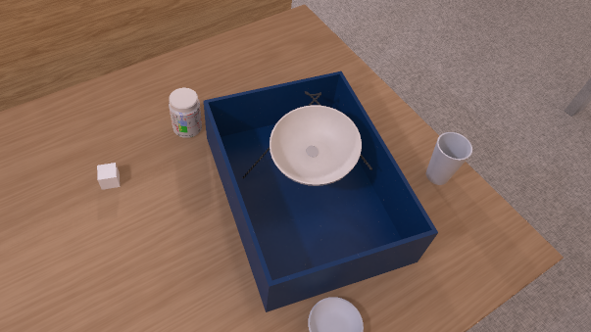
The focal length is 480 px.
Say the depth of the jar at (185, 113). Answer in centimeters. Format: JSON
Answer: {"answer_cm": 97}
Which is closer: the spot at pixel (78, 74), the bowl at (320, 134)? Format: JSON
Answer: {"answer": "bowl at (320, 134)"}
Could you estimate how far the cube at (108, 175) is from the camera in centimeters? Format: JSON
Answer: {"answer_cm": 92}
